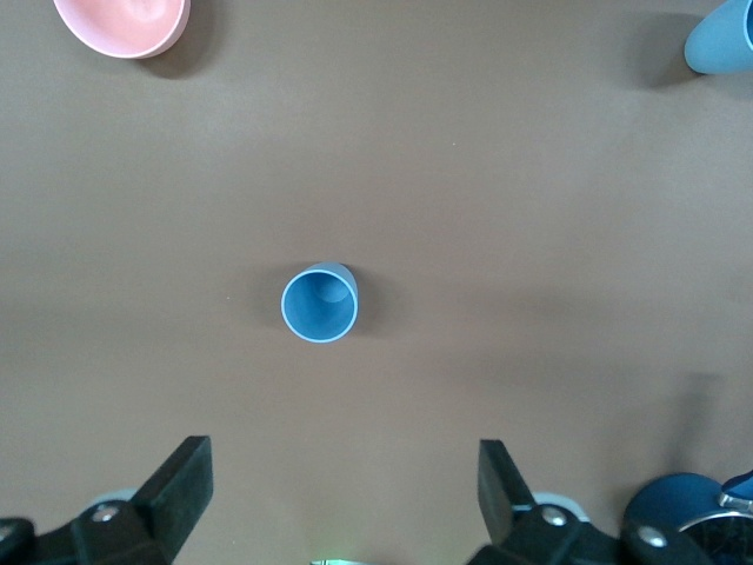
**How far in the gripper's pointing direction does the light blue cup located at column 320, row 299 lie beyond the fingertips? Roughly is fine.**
0.41 m.

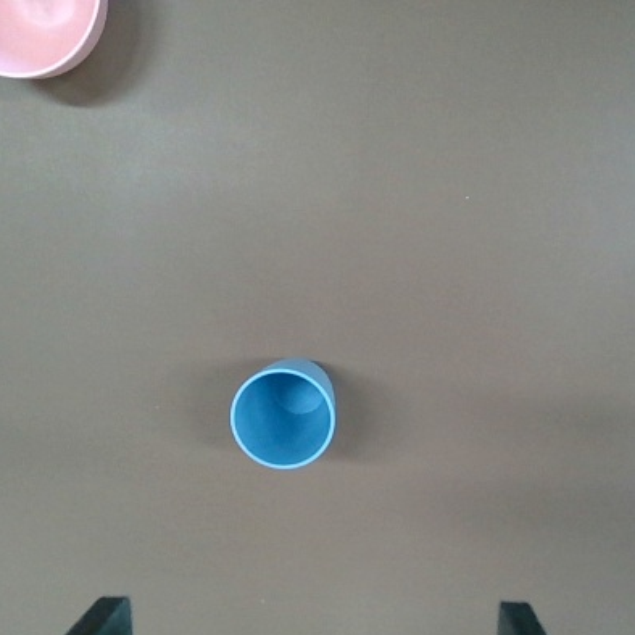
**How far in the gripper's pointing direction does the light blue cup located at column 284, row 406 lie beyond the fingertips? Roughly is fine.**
0.41 m.

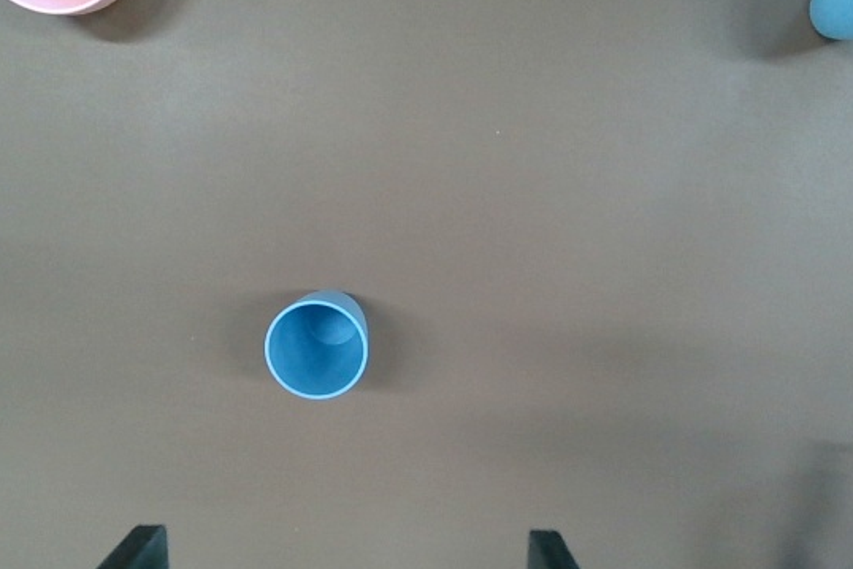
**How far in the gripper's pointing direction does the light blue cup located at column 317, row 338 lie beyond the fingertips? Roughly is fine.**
0.41 m.

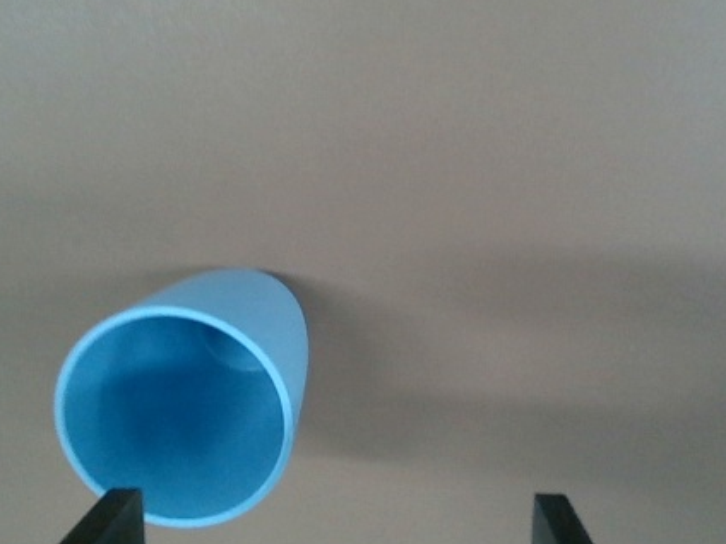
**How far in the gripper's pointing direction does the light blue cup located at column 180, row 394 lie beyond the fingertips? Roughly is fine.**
0.12 m.

